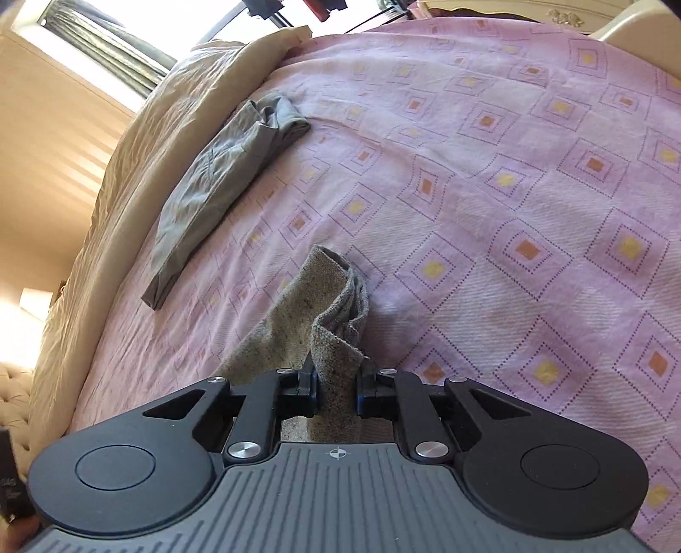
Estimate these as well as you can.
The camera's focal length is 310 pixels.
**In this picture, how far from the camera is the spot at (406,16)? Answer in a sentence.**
From the lens, the spot at (406,16) is about 1518 millimetres away.

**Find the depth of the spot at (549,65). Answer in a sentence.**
The distance from the camera to the spot at (549,65) comes out to 168 millimetres.

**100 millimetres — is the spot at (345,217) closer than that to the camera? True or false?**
false

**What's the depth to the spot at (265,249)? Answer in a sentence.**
The picture puts the spot at (265,249) at a depth of 286 millimetres.

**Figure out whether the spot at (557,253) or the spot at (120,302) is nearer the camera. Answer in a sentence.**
Of the spot at (120,302) and the spot at (557,253), the one in front from the camera's view is the spot at (557,253).

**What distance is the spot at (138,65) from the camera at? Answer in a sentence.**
The distance between the lens and the spot at (138,65) is 1490 millimetres.

